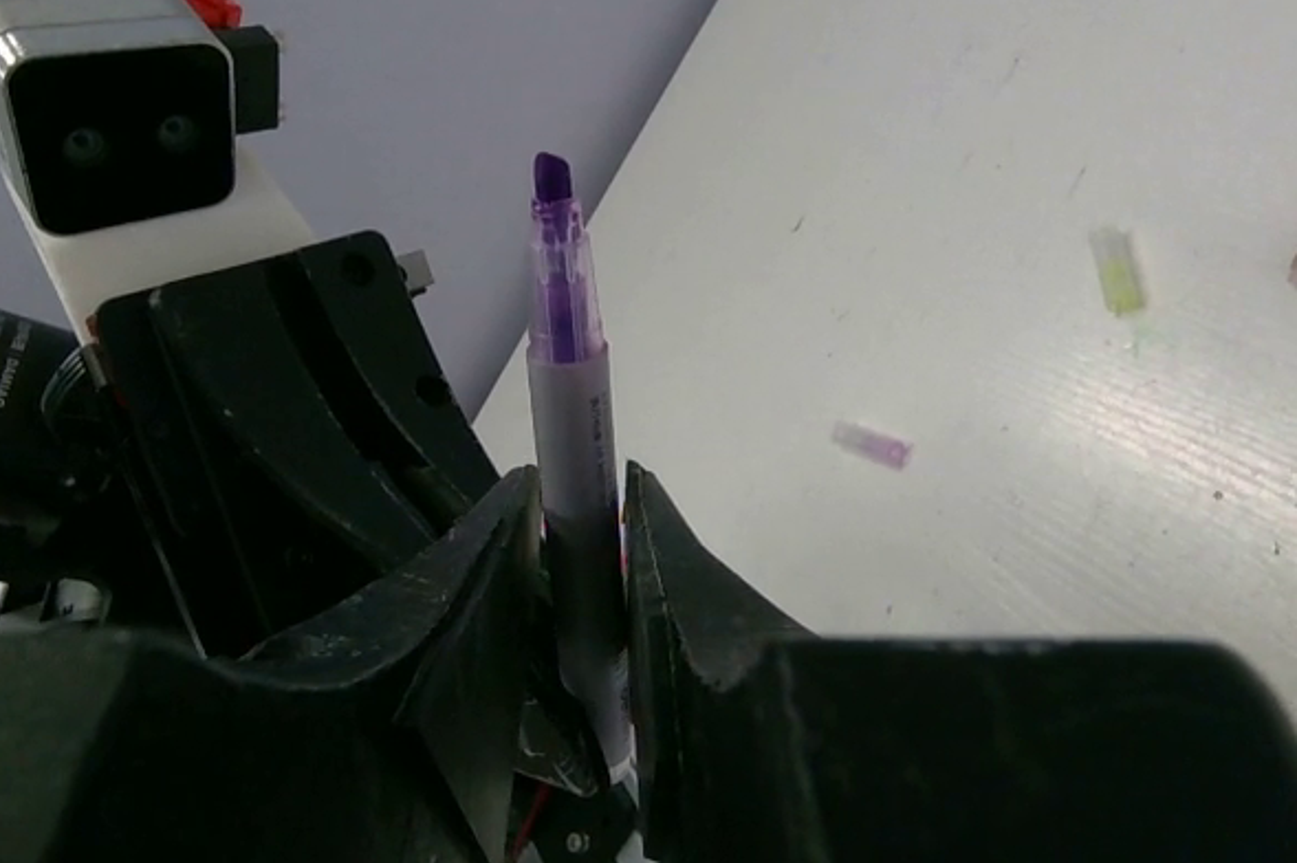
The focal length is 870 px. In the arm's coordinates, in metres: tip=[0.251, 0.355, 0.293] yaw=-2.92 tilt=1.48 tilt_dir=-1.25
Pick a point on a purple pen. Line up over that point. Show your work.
Purple pen: at (571, 375)
Spot straight below the gripper: (1178, 712)
Gap right in the picture ≈ 0.022 m (measured in the arm's xy plane; from this camera angle, the point appears left of the landing spot)
Gap up in the picture ≈ 0.004 m
Picture right, in the arm's axes = (cos(yaw), sin(yaw)) = (cos(-2.92), sin(-2.92)) = (-0.976, -0.220)
Picture up, in the arm's axes = (-sin(yaw), cos(yaw)) = (0.220, -0.976)
Move = gap right × picture right + gap up × picture up = 0.022 × (-0.976, -0.220) + 0.004 × (0.220, -0.976) = (-0.021, -0.009) m
New position = tip + move = (0.251, 0.355) + (-0.021, -0.009) = (0.230, 0.346) m
Distance to move = √((-0.021)² + (-0.009)²) = 0.023 m
Already lined up (within 0.02 m)? 0.023 ≥ 0.02, so no
